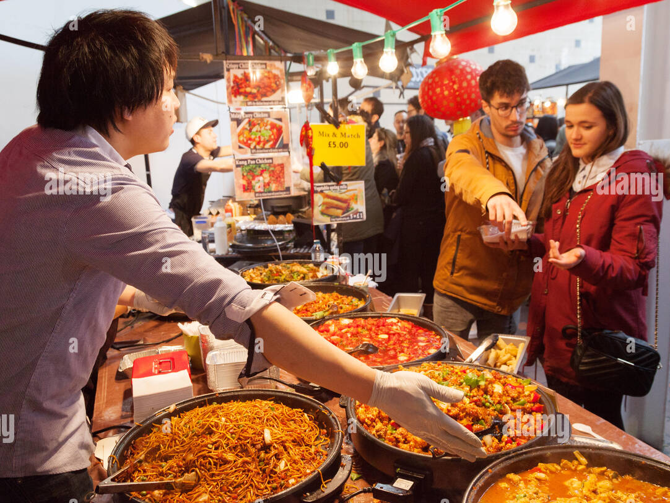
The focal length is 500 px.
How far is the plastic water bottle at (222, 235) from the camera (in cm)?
471.5
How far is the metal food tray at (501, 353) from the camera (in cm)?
236.3
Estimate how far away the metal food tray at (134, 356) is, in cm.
247.7
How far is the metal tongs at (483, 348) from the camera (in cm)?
232.5
